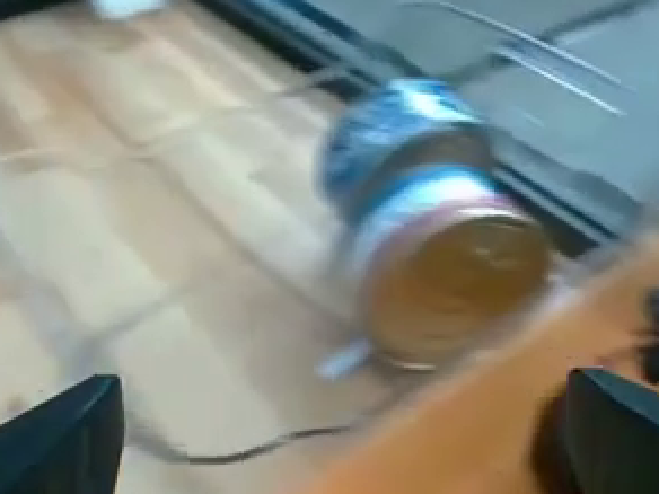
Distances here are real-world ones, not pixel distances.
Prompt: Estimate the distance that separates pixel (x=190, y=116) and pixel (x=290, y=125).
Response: Around 0.067 metres.

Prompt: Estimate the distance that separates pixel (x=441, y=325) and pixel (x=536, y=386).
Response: Around 0.048 metres.

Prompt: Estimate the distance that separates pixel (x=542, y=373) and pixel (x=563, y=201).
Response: Around 0.139 metres.

